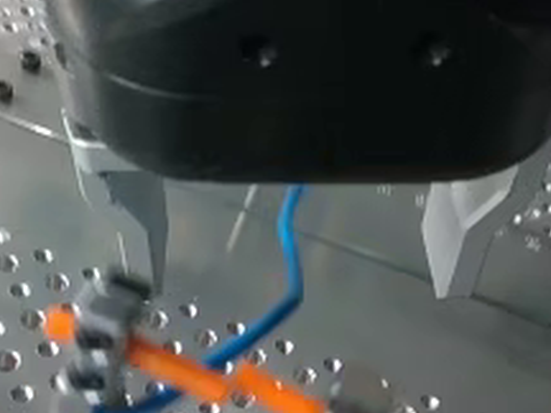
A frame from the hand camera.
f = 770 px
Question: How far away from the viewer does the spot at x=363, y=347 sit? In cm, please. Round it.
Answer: About 31 centimetres

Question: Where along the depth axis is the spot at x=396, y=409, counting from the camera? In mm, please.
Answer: About 294 millimetres

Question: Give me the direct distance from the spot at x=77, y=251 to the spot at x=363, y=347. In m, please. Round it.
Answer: About 0.12 metres

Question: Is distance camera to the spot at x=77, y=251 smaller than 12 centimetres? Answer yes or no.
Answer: No

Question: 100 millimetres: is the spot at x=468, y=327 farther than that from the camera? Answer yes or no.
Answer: Yes

